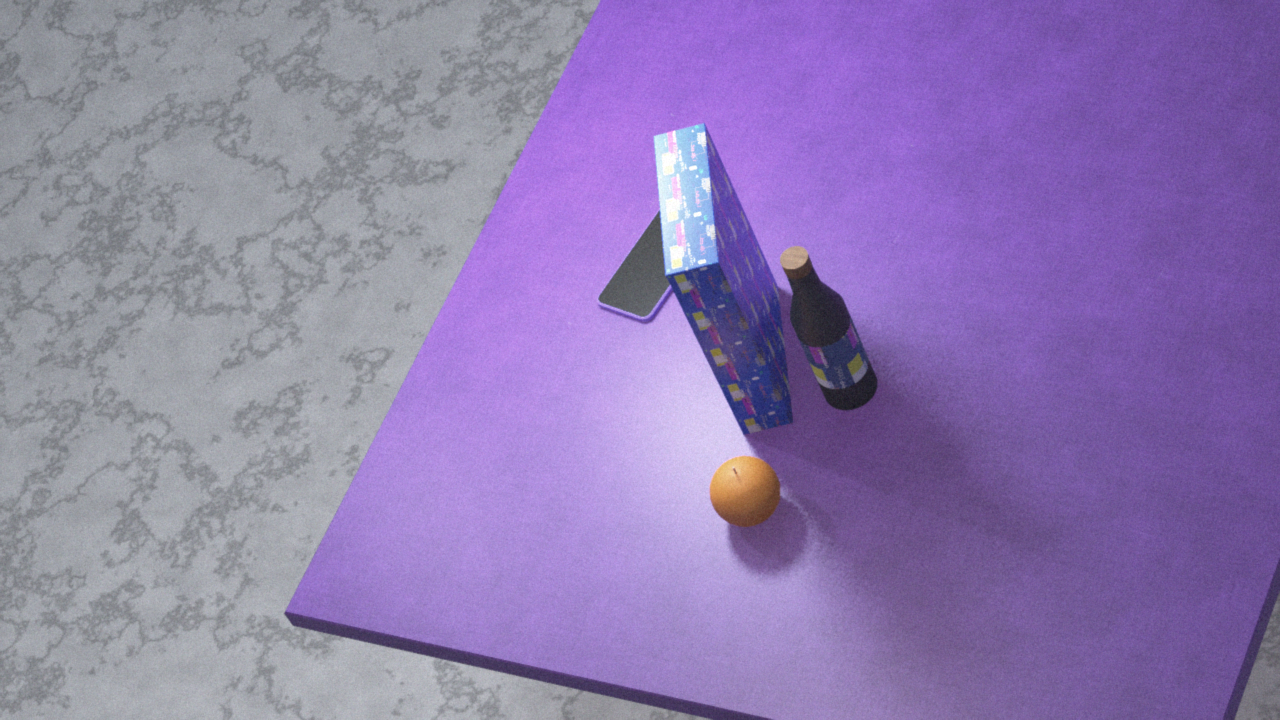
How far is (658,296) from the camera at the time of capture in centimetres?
377.3

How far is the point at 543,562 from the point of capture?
11.844ft

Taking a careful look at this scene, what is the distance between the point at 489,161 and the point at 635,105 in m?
1.335

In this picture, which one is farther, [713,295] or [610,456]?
[610,456]

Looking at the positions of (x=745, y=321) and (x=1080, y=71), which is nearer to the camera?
(x=745, y=321)

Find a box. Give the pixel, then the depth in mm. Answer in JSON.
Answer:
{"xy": [722, 279], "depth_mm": 3424}

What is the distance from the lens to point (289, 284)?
17.256ft

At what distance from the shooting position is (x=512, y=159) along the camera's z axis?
17.300 ft

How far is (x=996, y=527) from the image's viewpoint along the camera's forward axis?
3.458 meters

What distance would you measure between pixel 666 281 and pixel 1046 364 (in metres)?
0.466

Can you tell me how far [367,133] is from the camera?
540.6 centimetres

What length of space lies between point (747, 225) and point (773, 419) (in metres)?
0.212

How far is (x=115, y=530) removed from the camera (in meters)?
5.066

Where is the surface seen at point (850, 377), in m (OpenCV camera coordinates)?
(0.223, 0.019, 3.564)

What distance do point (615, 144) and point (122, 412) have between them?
151.7 cm

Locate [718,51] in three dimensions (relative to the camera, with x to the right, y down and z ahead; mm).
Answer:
(93, -365, 3982)

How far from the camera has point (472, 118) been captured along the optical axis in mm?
5354
